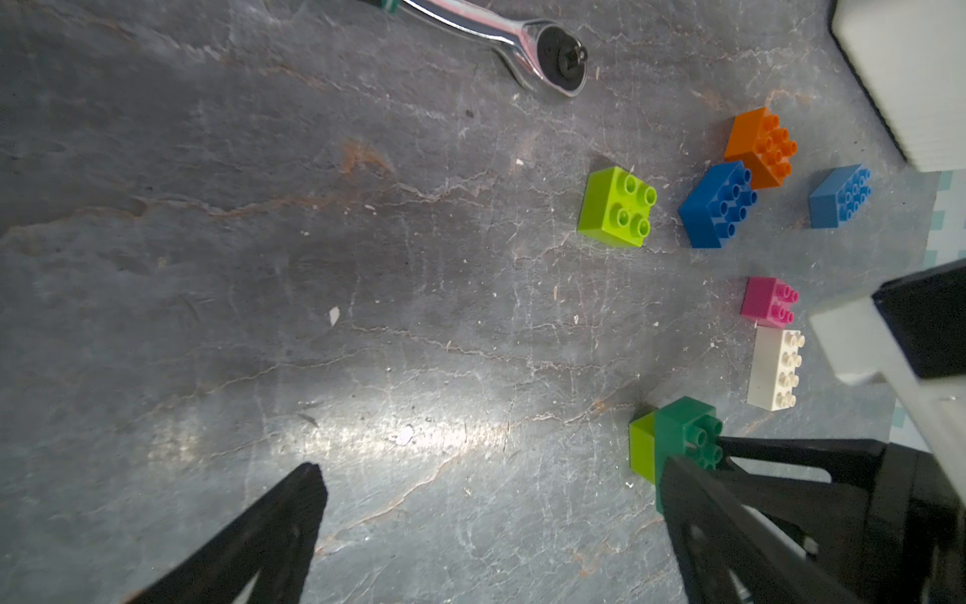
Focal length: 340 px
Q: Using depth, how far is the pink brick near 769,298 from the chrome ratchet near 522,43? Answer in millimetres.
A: 256 millimetres
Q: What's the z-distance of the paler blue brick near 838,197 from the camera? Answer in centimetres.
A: 30.1 centimetres
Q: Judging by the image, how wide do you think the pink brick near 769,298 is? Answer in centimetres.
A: 3.6 centimetres
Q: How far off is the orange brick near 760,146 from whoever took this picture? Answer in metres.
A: 0.230 metres
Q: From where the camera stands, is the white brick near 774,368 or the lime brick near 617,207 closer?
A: The lime brick
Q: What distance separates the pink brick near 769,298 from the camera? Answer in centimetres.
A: 26.1 centimetres
